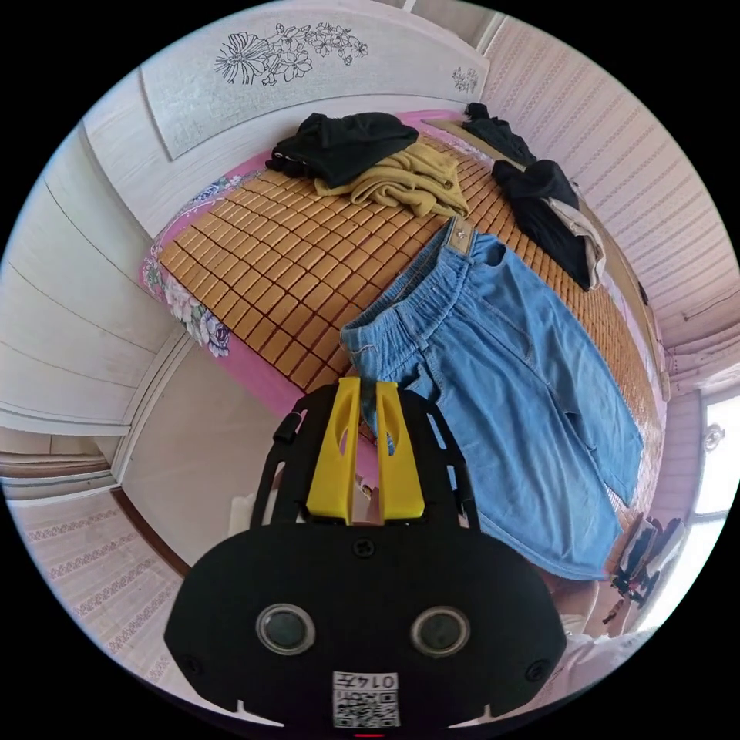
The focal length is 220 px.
Distance, the spot at (244, 269) to the spot at (447, 401), in inches? Tell me briefly.
Answer:
Straight line: 12.9 inches.
Distance, the spot at (299, 489) to the spot at (533, 316), in inches? Tell me briefly.
Answer:
Straight line: 15.9 inches.
Distance, the spot at (458, 315) to the spot at (469, 210), in inches? Tell me briefly.
Answer:
Straight line: 10.2 inches.
i need the depth for the spot at (425, 499)
[inches] Tell me briefly.
Answer:
The camera is 2.5 inches from the spot at (425, 499).
